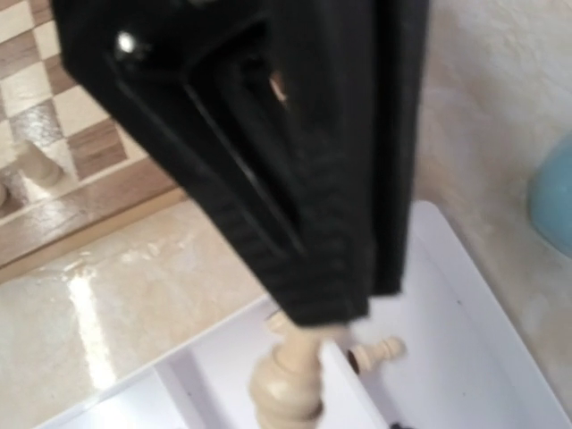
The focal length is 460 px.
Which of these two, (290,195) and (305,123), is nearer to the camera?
(305,123)

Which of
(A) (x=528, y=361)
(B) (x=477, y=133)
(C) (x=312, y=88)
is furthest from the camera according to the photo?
(B) (x=477, y=133)

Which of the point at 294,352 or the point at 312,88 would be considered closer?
the point at 312,88

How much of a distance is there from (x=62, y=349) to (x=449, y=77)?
0.296m

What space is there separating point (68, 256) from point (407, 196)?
224 mm

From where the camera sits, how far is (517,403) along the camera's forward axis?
233 millimetres

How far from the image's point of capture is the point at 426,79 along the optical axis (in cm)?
28.9

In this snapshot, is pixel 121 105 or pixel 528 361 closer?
pixel 121 105

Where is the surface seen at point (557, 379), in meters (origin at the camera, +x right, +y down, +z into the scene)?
(0.165, 0.099, 0.240)

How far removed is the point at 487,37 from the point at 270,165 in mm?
282

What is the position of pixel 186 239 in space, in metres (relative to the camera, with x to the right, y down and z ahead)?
(-0.054, 0.014, 0.256)

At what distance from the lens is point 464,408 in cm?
23.3

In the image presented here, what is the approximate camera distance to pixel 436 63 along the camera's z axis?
0.293 m

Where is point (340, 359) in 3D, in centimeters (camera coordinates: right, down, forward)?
(3.2, 7.7, 23.6)

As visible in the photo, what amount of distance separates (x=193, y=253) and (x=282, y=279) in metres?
0.181

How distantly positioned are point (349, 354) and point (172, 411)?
0.325 feet

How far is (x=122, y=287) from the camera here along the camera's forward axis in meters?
0.248

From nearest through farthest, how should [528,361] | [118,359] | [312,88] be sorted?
[312,88] → [528,361] → [118,359]

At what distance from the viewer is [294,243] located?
0.266 feet

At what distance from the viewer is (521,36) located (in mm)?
303

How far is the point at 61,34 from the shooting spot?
7.7 centimetres

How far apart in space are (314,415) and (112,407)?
177 millimetres

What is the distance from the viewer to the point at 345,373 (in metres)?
0.236
